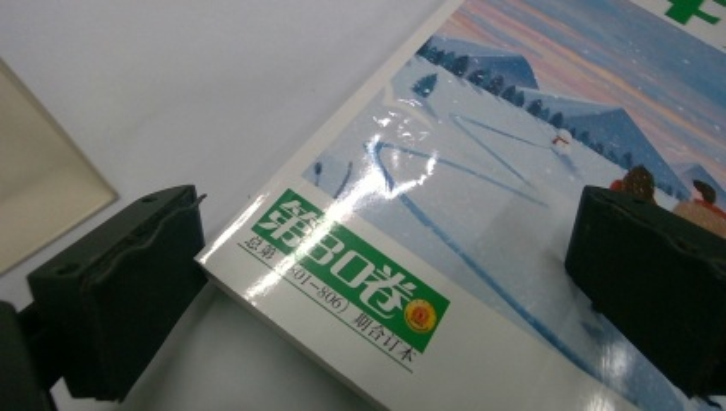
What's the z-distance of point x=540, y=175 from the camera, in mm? Roughly 102 mm.
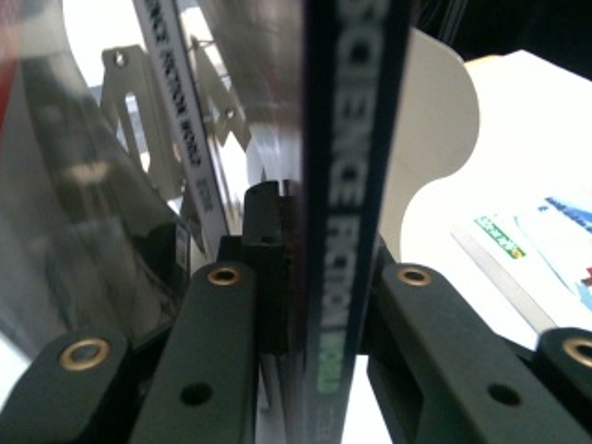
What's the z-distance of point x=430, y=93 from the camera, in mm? Roughly 232 mm.
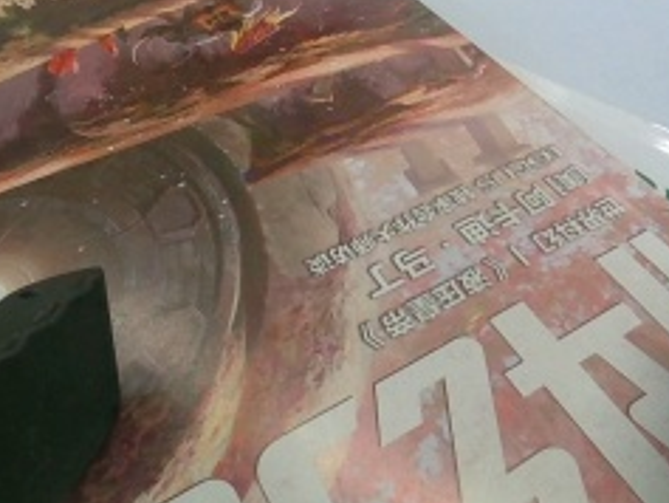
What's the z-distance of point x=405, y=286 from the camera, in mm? Roughly 108 mm.
